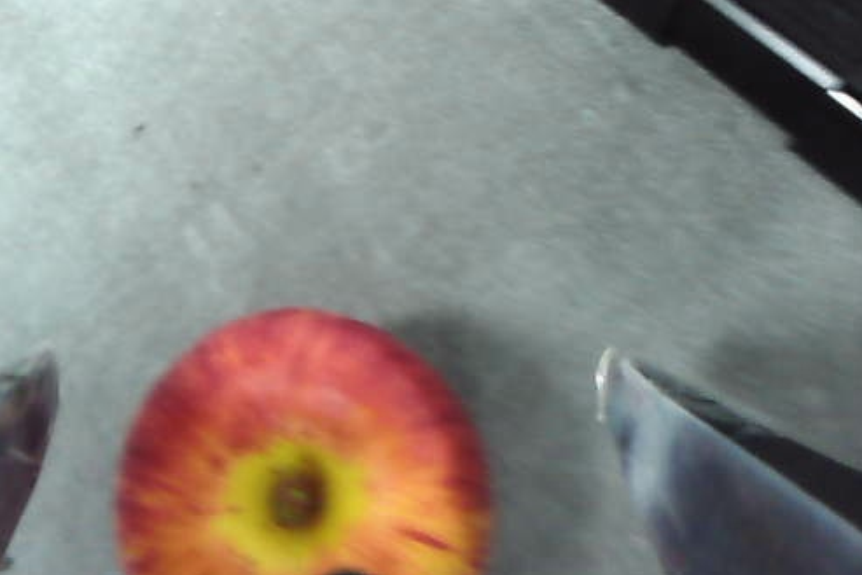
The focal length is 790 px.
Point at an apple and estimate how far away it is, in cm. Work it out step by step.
Location: (299, 450)
Opposite edges: (119, 475), (486, 475)
Size in pixels = 486 - 119 = 367 px
Real size ≈ 6.2 cm
Distance from the camera = focal length * real size / size in pixels = 790 * 6.2 / 367 = 13.3 cm
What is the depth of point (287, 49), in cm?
22.8
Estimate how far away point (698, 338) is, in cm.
17.5
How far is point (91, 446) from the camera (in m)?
0.207
